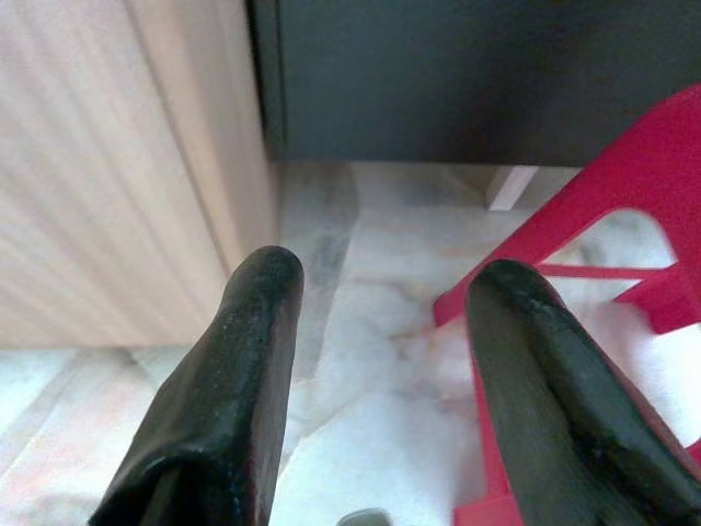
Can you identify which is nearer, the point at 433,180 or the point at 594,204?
the point at 594,204

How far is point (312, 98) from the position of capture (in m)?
0.407

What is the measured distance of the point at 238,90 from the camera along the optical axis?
0.312m

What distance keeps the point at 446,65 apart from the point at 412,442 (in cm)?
44.9

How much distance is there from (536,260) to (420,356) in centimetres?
26.5

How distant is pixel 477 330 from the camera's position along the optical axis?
0.101m

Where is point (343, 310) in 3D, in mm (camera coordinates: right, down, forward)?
(-15, 72, 663)

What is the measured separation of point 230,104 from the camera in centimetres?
28.5

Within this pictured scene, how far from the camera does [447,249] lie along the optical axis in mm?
751

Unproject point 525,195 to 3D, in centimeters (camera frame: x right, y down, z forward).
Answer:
(31.5, -12.2, 81.4)

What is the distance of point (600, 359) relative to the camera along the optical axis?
0.066 m

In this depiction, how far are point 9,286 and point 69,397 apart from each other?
0.935ft

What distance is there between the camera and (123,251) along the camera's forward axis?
306 mm

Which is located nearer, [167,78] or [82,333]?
[167,78]

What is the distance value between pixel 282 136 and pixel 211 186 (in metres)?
0.206

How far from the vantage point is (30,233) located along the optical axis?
28.2 cm

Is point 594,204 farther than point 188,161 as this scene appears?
Yes

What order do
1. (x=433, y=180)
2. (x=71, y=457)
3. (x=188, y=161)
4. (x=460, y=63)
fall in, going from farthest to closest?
(x=433, y=180), (x=71, y=457), (x=460, y=63), (x=188, y=161)

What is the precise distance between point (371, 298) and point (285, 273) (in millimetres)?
591

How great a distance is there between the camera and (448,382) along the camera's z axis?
0.622m

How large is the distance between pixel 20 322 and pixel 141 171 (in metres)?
0.300

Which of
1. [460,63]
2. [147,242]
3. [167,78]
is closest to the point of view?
[167,78]

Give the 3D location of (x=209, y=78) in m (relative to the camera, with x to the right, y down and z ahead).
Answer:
(-0.076, -0.097, 0.234)
